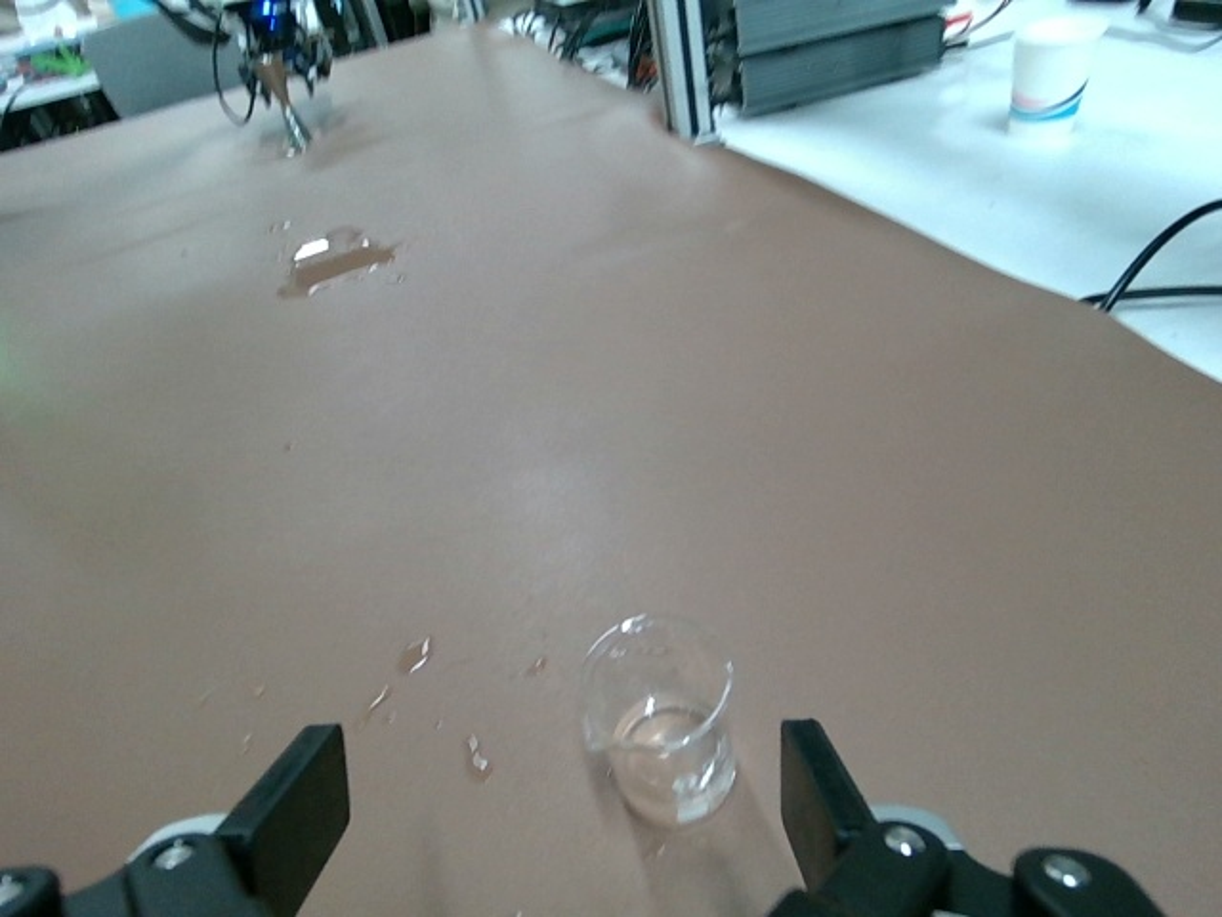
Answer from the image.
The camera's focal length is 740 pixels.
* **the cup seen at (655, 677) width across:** 0.057m
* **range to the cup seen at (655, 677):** 0.307m
